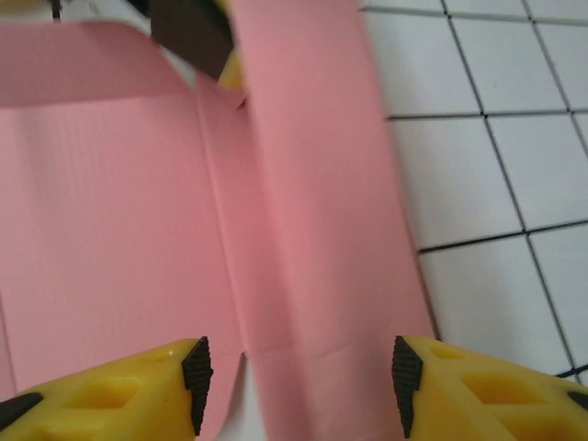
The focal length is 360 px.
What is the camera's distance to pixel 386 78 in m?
0.28

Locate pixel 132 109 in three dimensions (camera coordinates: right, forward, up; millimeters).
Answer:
(-93, 209, 66)

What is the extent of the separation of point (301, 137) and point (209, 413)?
14.8cm

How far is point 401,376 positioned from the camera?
88 mm

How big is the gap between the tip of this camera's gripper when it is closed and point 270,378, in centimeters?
11.0

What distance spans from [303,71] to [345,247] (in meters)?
0.06

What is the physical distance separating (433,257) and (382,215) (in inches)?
5.99

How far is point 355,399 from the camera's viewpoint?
0.10 meters

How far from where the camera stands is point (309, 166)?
4.07 inches

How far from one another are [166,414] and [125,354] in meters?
0.13

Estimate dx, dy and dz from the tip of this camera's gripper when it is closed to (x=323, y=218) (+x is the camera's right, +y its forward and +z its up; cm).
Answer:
(0.6, 0.9, 3.6)

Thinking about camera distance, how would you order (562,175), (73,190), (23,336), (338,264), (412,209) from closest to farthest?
(338,264), (23,336), (73,190), (412,209), (562,175)

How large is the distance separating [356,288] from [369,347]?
17 mm

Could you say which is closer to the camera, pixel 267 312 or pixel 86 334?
pixel 86 334

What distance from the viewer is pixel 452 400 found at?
0.200 ft

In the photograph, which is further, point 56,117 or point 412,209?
point 412,209

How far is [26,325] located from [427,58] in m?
0.32

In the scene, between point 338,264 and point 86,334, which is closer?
point 338,264

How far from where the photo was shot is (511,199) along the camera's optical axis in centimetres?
27.6

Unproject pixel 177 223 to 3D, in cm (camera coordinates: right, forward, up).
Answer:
(-6.4, 20.0, 0.0)

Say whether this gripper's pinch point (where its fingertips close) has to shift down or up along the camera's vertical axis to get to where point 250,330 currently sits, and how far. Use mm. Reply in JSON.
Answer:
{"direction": "down", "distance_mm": 23}

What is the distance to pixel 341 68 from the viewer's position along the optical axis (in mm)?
114

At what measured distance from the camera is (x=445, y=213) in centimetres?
25.6

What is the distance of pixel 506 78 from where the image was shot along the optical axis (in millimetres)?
313

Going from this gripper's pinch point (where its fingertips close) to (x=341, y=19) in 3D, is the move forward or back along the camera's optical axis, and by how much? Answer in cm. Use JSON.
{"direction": "forward", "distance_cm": 2.5}

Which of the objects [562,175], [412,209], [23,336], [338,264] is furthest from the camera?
[562,175]

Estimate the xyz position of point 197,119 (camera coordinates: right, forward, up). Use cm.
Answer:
(-5.8, 21.8, 6.3)
